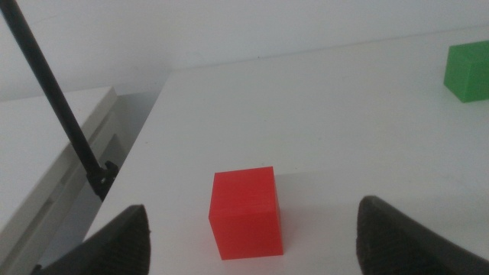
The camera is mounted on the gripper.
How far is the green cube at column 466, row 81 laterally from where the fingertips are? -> 24.5 cm right
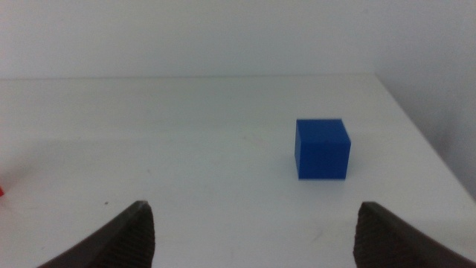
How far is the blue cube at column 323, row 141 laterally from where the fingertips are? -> 8.1 cm right
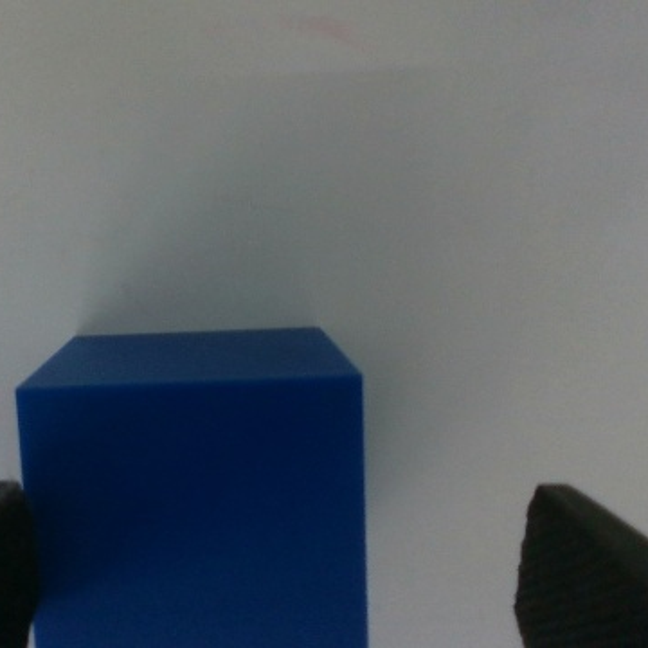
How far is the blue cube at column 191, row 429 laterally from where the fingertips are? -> 1.3 cm left
